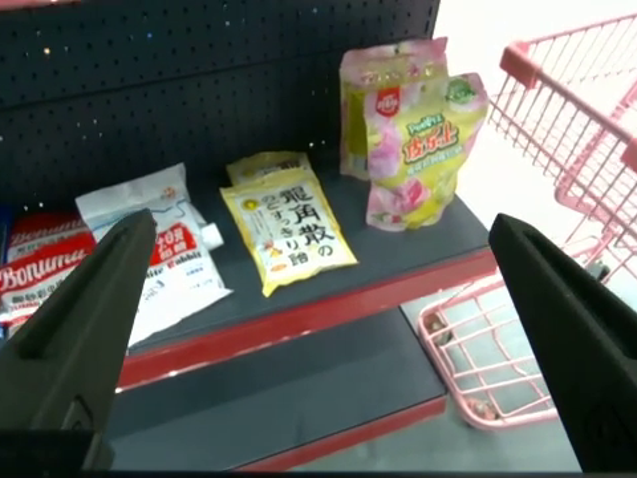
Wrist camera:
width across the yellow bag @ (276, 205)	13.0 cm
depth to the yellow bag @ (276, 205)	61.5 cm
